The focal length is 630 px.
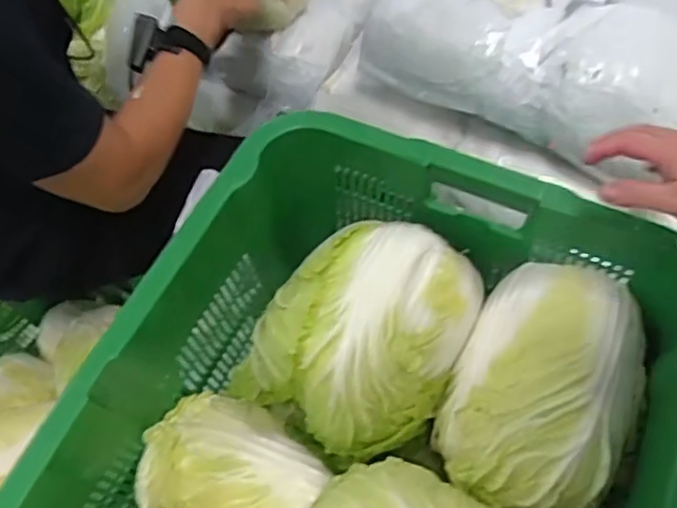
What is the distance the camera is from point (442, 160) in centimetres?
61.6

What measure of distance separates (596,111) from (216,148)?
0.542m

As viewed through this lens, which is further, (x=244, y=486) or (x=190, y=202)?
(x=190, y=202)

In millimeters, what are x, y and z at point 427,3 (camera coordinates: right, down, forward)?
(104, -294, 735)

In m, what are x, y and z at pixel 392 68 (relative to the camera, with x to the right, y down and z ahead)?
(0.069, -0.235, 0.795)

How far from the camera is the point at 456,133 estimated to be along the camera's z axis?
32.73 inches

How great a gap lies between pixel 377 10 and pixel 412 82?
97mm

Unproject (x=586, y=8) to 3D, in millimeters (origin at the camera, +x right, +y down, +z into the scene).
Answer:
(288, -284, 727)

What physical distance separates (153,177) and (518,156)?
0.464 metres

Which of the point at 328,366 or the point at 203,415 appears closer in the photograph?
the point at 328,366

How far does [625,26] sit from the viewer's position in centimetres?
72.5

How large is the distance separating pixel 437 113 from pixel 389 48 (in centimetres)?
10.5

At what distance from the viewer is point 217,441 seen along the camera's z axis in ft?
2.040

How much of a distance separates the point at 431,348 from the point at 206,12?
56.6 centimetres

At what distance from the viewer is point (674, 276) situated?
1.871ft

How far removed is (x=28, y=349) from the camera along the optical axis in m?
1.248

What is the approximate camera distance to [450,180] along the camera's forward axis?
627 mm

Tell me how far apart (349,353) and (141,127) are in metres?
0.390

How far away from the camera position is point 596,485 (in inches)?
21.09

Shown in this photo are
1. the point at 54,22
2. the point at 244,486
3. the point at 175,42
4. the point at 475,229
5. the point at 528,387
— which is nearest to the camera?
the point at 528,387

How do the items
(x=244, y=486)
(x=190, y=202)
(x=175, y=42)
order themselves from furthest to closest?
(x=190, y=202)
(x=175, y=42)
(x=244, y=486)

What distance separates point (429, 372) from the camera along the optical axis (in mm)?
589

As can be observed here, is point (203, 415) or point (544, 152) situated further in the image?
point (544, 152)
